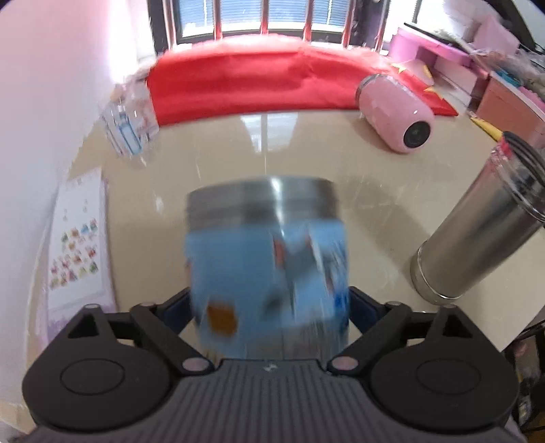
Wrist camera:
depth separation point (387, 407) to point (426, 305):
155 mm
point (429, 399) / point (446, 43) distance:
883 mm
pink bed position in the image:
no pink bed visible
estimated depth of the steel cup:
131 mm
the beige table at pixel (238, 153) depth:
304 mm
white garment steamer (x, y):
not in view
